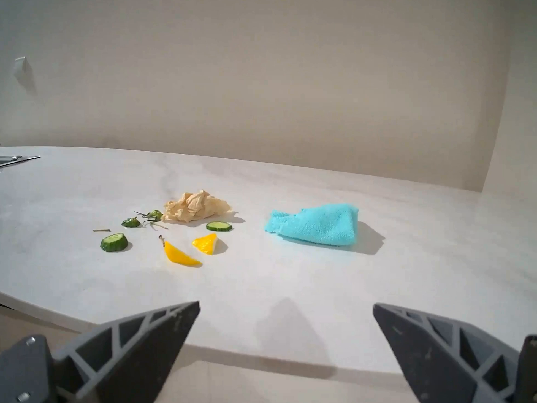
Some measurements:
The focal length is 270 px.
What's your best estimate of how long the turquoise cloth near (329,224) is? In mm, please.
Answer: About 109mm.
In terms of depth, which comes first from the camera: the turquoise cloth near (329,224) or the yellow peel near (205,245)?
Answer: The yellow peel.
